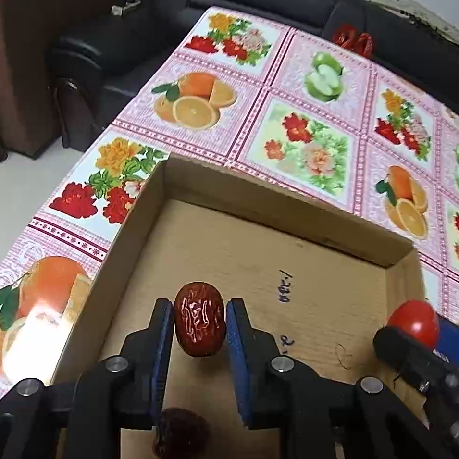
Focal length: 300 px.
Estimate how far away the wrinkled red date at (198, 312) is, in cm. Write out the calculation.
True size ≈ 3.1 cm
Edge pixels: (196, 281), (201, 356)
Apparent size = √((201 - 196)² + (356 - 281)²) = 75 px
Depth = focal length · true size / apparent size = 300 · 3.1 / 75 = 12.4 cm
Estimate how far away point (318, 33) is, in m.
0.980
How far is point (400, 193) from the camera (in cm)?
26.0
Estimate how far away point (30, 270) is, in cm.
17.2
